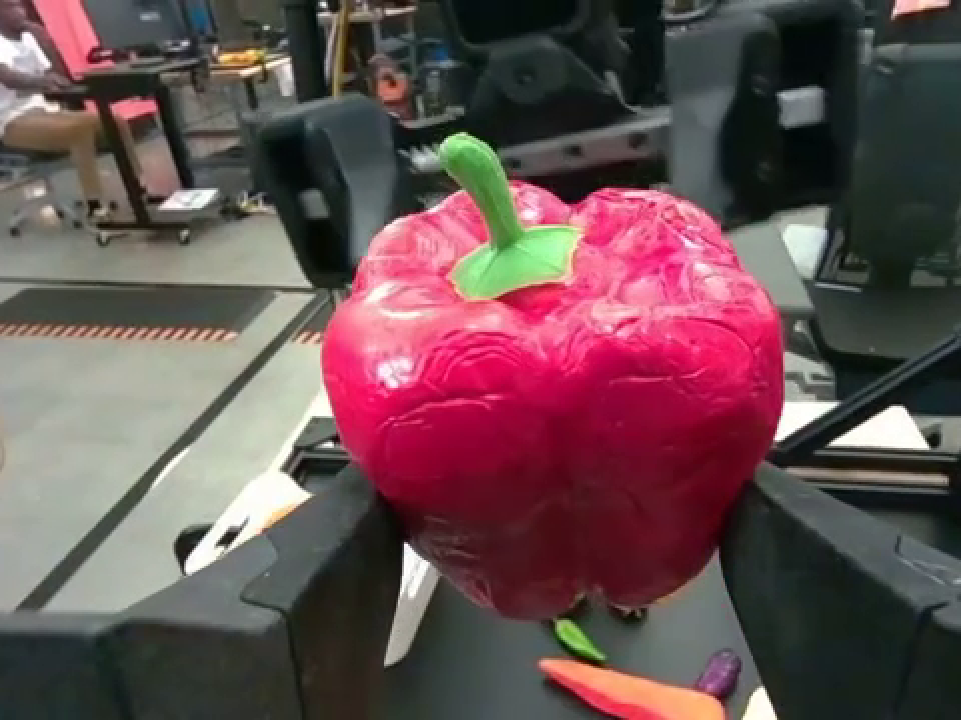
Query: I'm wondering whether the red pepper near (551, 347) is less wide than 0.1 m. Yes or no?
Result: Yes
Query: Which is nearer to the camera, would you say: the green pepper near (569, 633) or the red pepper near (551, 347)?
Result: The red pepper
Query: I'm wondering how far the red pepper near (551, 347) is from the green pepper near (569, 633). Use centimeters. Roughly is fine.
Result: 52 cm
